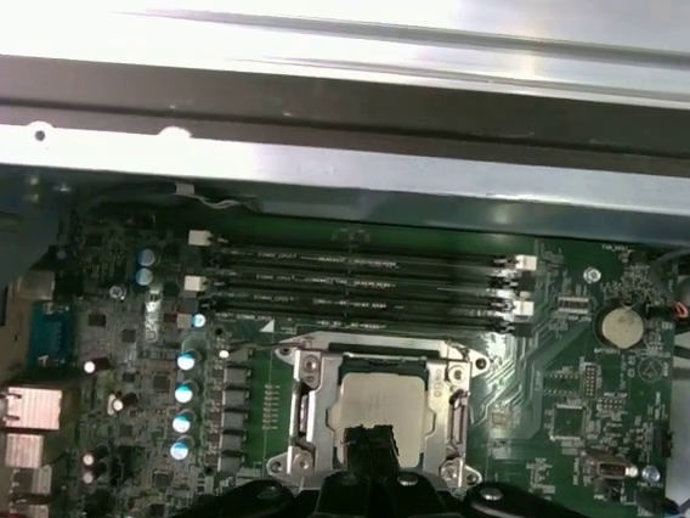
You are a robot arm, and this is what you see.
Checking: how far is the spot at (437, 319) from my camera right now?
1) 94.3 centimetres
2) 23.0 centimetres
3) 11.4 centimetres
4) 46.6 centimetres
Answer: 2)
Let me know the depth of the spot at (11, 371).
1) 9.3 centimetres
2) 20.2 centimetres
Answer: 2)
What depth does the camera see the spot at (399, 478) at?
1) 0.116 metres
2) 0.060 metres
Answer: 1)
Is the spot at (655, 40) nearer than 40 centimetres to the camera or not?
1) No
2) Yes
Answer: 2)
